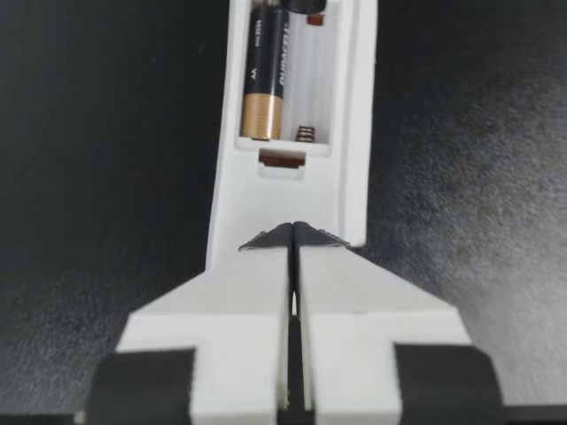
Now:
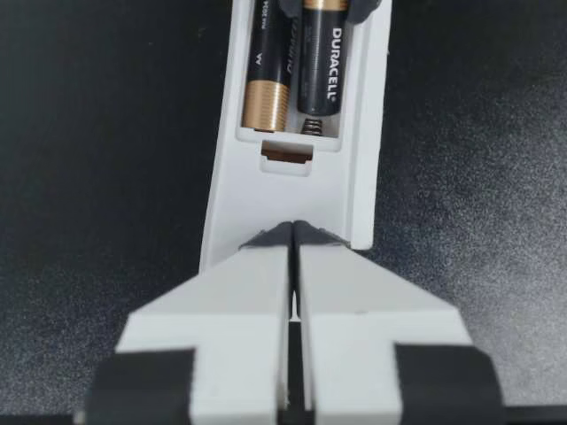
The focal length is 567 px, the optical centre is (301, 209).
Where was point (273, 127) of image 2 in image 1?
[269, 136]
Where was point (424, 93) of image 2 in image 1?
[410, 99]
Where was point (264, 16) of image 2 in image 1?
[257, 34]
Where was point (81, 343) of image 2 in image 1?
[100, 338]
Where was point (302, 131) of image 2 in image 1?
[296, 138]
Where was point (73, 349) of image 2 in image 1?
[93, 344]
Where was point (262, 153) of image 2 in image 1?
[259, 160]
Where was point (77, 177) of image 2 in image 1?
[91, 186]
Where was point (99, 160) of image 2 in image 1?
[111, 170]
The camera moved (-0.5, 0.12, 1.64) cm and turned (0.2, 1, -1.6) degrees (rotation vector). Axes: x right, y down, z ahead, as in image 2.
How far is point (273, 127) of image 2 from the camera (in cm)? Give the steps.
Same point in image 1: (269, 136)
Lens distortion: small
Without the rotation = (269, 136) rotated by (-0.2, -1, 1.6) degrees = (261, 137)
Shift in x = 261 - 273 = -12 px
Pixels from centre = 261 - 301 = -40 px
Depth = (focal length * move right - pixels from centre * move ahead) / shift = (567 * (-0.5) - (-40) * 1.64) / (-12) = (-283.5 - (-65.6)) / (-12) = -217.9 / (-12) = 18.2 cm
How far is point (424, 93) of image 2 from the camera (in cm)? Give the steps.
Same point in image 1: (410, 99)
Lens distortion: small
Without the rotation = (410, 99) rotated by (-0.2, -1, 1.6) degrees = (403, 104)
Shift in x = 403 - 424 = -21 px
Pixels from centre = 403 - 301 = 102 px
Depth = (focal length * move right - pixels from centre * move ahead) / shift = (567 * (-0.5) - 102 * 1.64) / (-21) = (-283.5 - 167.28) / (-21) = -450.78 / (-21) = 21.5 cm
